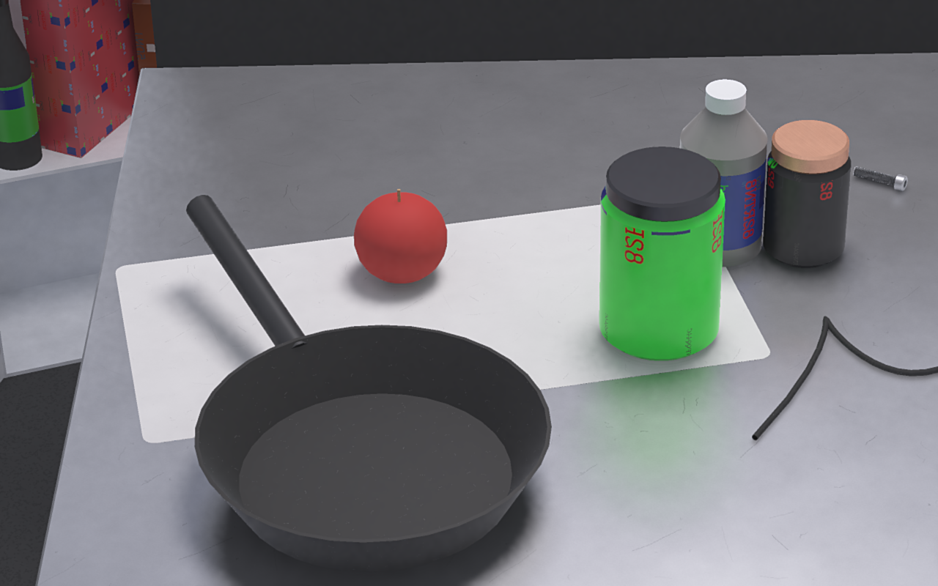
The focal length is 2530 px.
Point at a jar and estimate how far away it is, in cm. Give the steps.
Pixel: (807, 193)
Opposite edges: (802, 267), (812, 120)
Span in pixels = √((812 − 802)² + (267 − 120)²) = 147 px
Actual span ≈ 11.2 cm
Distance from the camera = focal length × actual span / span in pixels = 2530 × 11.2 / 147 = 192.8 cm
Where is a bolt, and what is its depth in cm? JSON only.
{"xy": [882, 178], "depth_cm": 201.7}
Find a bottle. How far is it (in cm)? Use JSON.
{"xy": [736, 164], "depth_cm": 187.8}
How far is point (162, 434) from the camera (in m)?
1.768
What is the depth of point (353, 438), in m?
1.754
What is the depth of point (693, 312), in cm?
180.5
